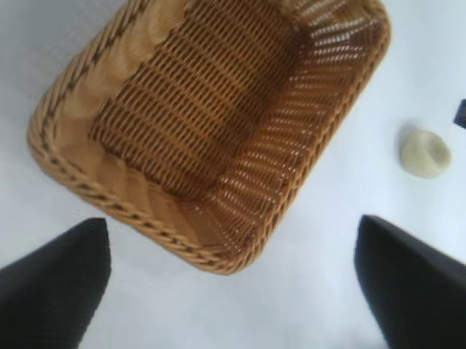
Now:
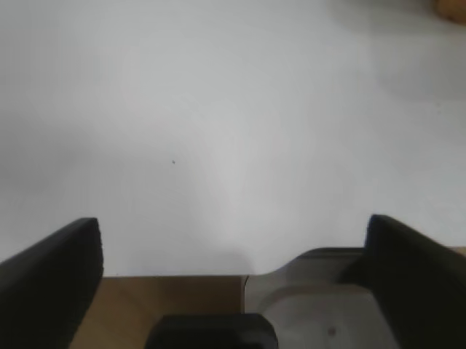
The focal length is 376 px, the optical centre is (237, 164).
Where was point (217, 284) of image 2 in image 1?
out of view
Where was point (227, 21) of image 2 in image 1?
out of view
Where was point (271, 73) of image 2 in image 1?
out of view
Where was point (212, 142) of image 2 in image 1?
out of view
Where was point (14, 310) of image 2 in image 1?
on the gripper
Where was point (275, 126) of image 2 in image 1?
out of view
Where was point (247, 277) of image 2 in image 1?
out of view
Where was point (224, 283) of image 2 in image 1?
out of view
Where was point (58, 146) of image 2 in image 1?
out of view
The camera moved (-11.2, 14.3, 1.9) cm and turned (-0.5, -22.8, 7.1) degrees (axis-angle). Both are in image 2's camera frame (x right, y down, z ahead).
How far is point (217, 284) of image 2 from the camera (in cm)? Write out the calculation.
Match in image 1: out of view, so can't triangulate
Depth ~ 31.4 cm
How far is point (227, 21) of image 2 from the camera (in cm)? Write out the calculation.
Match in image 1: out of view, so can't triangulate
Depth ~ 30.6 cm
